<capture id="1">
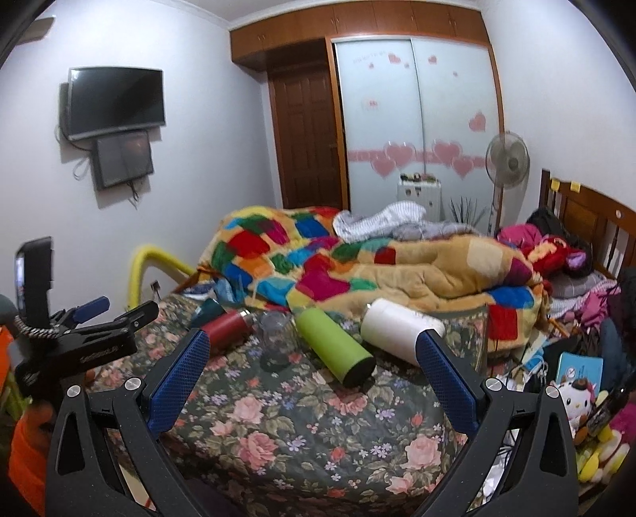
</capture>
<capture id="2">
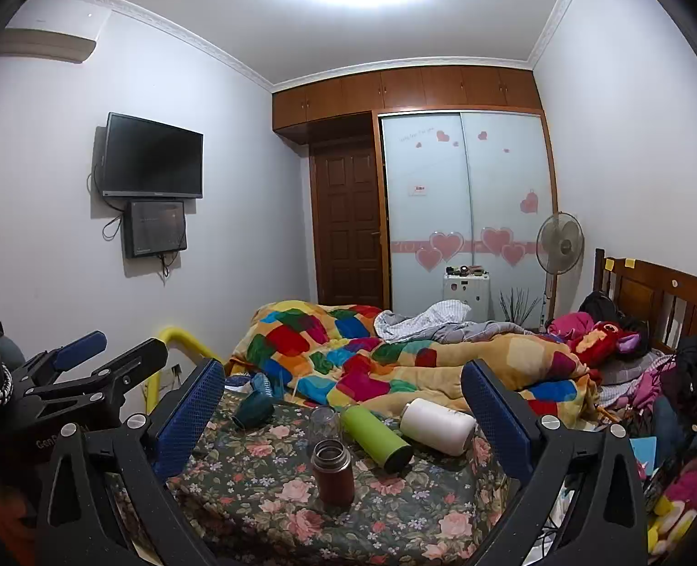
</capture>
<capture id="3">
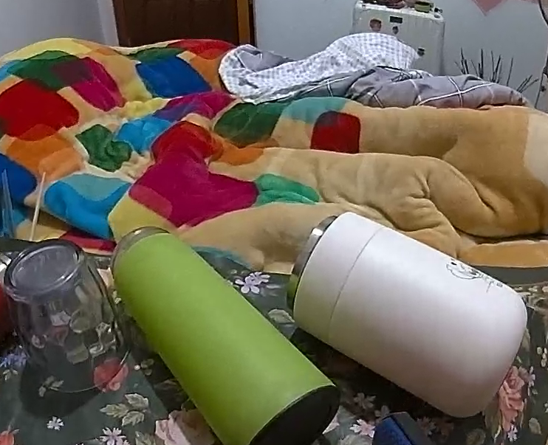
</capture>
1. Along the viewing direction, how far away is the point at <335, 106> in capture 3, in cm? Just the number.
76.3
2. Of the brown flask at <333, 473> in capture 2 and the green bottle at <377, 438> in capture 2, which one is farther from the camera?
green bottle
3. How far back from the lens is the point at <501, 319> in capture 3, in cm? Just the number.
22.1
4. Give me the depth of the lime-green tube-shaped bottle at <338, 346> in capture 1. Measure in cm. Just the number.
37.1
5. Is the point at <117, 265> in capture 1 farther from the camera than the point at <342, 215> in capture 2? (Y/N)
N.
